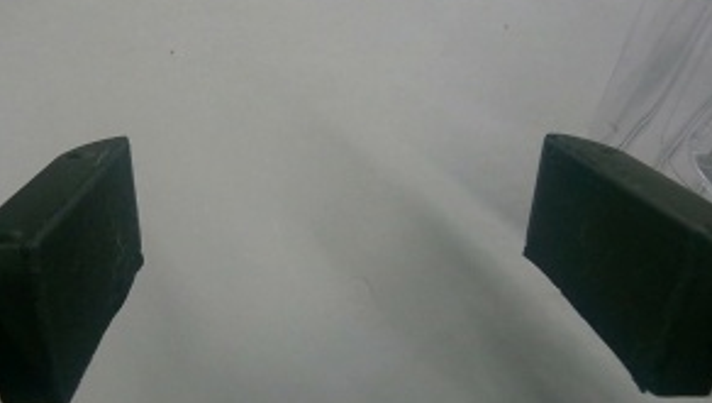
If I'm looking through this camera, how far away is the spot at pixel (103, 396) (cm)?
I'd say 14.0 cm.
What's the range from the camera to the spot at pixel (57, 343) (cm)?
It's roughly 6.7 cm from the lens.
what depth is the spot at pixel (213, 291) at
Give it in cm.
The camera is 14.5 cm from the spot at pixel (213, 291).
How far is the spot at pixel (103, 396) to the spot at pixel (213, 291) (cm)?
Approximately 4.1 cm.
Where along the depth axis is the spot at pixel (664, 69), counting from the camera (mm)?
Roughly 145 mm from the viewpoint.
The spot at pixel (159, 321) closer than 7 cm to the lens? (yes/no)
no
